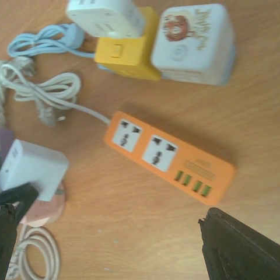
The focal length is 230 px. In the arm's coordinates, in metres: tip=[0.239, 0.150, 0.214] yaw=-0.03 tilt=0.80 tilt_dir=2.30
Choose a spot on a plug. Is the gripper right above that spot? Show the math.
Plug: at (34, 166)
Spot straight below the gripper: (206, 184)
Error right in the picture ~ -0.119 m
Error up in the picture ~ 0.019 m
Picture right, in the arm's axes = (cos(yaw), sin(yaw)) = (cos(-0.03), sin(-0.03)) = (1.000, -0.030)
Picture up, in the arm's axes = (-sin(yaw), cos(yaw)) = (0.030, 1.000)
Move = error right * picture right + error up * picture up = -0.119 * (1.000, -0.030) + 0.019 * (0.030, 1.000) = (-0.118, 0.023) m
Target = tip + move = (0.239, 0.150) + (-0.118, 0.023) = (0.121, 0.173) m
Length of the move = sqrt((-0.118)**2 + 0.023**2) = 0.120 m
Lined up (within 0.02 m)? 0.120 >= 0.02, so no
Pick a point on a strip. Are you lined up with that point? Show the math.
Strip: at (167, 154)
Spot straight below the gripper: (206, 184)
Error right in the picture ~ -0.041 m
Error up in the picture ~ 0.032 m
Picture right, in the arm's axes = (cos(yaw), sin(yaw)) = (cos(-0.03), sin(-0.03)) = (1.000, -0.030)
Picture up, in the arm's axes = (-sin(yaw), cos(yaw)) = (0.030, 1.000)
Move = error right * picture right + error up * picture up = -0.041 * (1.000, -0.030) + 0.032 * (0.030, 1.000) = (-0.040, 0.033) m
Target = tip + move = (0.239, 0.150) + (-0.040, 0.033) = (0.199, 0.183) m
Length of the move = sqrt((-0.040)**2 + 0.033**2) = 0.052 m
Lined up (within 0.02 m)? 0.052 >= 0.02, so no
